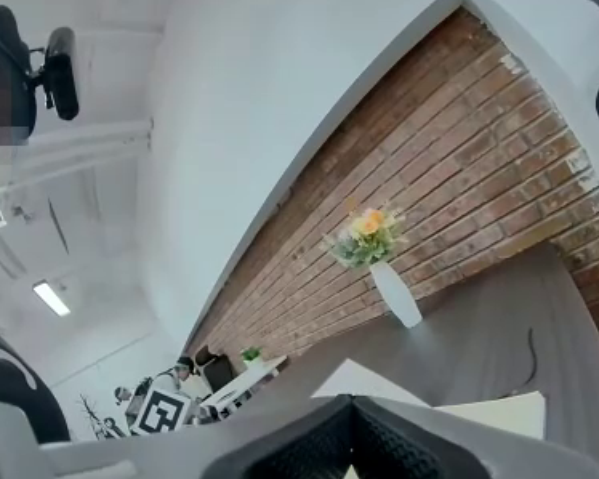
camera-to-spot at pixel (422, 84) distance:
0.61 meters.
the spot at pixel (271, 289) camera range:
1.43 meters.
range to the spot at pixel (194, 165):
1.42 meters.
